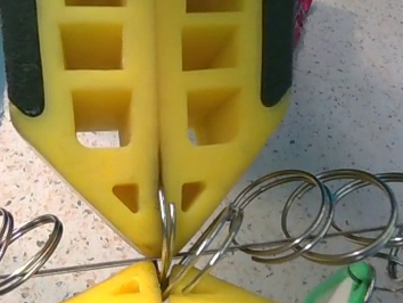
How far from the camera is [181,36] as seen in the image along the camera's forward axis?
80 millimetres

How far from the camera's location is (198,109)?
0.301 feet

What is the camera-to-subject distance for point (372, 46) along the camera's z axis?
0.395 metres

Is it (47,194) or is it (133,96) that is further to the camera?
(47,194)

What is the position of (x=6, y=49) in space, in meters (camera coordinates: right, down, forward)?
(-0.033, -0.017, 0.071)

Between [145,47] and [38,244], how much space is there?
0.593 ft

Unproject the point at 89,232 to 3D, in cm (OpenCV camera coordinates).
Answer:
(-6.0, 4.3, 23.7)

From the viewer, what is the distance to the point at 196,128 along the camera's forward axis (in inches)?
3.95

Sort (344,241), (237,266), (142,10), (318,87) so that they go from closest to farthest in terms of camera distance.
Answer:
(142,10) → (237,266) → (344,241) → (318,87)

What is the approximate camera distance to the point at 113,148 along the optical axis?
0.260 feet

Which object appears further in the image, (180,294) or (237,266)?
(237,266)

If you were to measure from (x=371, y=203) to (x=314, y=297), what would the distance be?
0.261 ft

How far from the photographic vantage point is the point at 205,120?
9.7cm

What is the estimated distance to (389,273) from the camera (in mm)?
249

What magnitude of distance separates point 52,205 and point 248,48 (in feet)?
0.626

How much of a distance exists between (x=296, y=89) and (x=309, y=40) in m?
0.069

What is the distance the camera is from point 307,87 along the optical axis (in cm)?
34.5

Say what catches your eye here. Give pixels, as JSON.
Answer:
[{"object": "keyring", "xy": [341, 211]}]
